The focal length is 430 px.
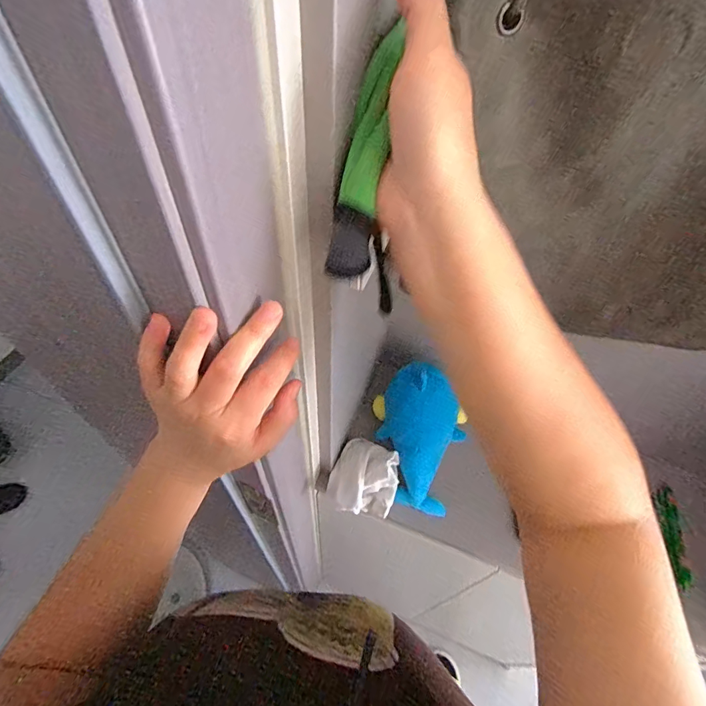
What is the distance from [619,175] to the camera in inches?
13.91

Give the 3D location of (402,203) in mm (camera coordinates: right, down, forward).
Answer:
(26, -78, 221)

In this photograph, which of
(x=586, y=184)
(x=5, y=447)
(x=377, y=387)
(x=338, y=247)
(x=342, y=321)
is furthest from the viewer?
(x=5, y=447)

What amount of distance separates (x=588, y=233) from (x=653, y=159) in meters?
0.076

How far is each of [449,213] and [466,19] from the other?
0.556 ft

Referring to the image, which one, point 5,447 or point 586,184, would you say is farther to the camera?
point 5,447

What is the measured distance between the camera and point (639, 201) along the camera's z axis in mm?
365

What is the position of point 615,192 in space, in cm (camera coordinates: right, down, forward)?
(22.6, -13.8, 36.5)

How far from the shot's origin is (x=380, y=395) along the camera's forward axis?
2.235ft

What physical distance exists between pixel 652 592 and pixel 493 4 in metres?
0.373

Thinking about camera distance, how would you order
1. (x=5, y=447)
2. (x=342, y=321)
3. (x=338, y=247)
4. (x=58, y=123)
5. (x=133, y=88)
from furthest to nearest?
(x=5, y=447)
(x=342, y=321)
(x=338, y=247)
(x=58, y=123)
(x=133, y=88)

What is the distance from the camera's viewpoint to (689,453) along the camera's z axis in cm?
64.3

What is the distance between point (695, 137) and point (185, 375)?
0.397 meters

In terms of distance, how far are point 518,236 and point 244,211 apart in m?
0.294

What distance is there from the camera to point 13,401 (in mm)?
1782

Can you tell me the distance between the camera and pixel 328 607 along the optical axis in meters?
0.308

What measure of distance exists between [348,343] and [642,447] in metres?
0.524

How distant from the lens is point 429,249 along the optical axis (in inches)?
8.58

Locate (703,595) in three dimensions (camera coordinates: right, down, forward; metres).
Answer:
(0.477, 0.331, 0.579)

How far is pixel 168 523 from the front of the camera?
0.334m

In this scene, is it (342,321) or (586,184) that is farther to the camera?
(342,321)

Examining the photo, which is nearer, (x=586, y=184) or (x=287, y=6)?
(x=287, y=6)

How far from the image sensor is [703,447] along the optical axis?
0.627 meters
